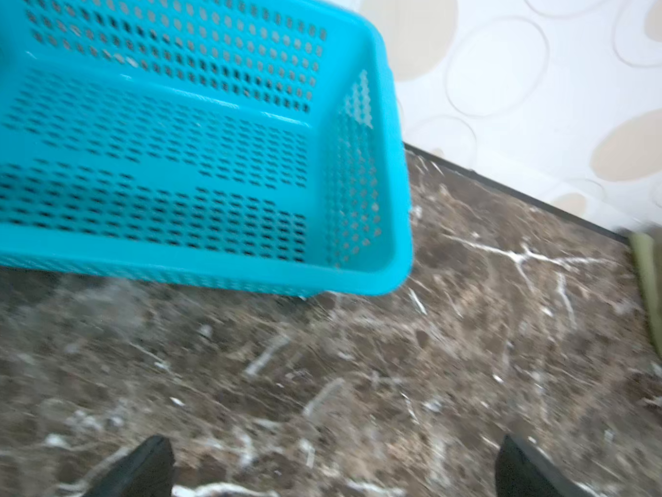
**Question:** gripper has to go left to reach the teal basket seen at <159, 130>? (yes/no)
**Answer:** yes

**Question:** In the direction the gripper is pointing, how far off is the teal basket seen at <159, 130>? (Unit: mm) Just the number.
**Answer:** 275

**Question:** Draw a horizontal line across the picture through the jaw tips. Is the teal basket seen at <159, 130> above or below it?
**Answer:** above

